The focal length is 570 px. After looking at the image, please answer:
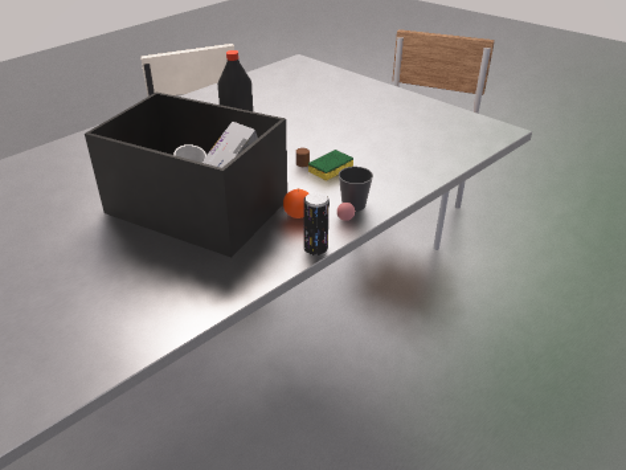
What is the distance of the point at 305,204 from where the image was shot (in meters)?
1.185

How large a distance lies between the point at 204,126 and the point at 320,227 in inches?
17.22

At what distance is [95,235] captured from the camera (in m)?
1.305

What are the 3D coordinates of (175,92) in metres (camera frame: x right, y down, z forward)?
(-0.630, -0.657, 2.565)

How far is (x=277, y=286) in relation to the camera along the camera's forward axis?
1171 mm

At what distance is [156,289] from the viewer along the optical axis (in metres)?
1.157

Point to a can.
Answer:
(315, 223)

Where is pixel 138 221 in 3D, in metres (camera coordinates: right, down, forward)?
(-0.417, -0.032, 1.330)

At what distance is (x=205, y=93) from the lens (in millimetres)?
1974

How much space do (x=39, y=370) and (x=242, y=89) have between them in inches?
31.90

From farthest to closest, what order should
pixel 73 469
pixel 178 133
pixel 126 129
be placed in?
1. pixel 73 469
2. pixel 178 133
3. pixel 126 129

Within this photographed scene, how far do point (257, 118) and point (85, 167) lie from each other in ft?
1.873

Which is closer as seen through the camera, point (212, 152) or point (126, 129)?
point (212, 152)

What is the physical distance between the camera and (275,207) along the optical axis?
1.380m

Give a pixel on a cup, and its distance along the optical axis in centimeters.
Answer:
[355,189], 134.1 centimeters

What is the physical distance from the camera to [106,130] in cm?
129.6

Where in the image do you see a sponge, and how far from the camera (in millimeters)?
[330, 164], 1513 millimeters

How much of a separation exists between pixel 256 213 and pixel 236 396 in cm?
98.3

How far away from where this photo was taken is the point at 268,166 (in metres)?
1.282

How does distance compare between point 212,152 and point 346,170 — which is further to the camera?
point 346,170
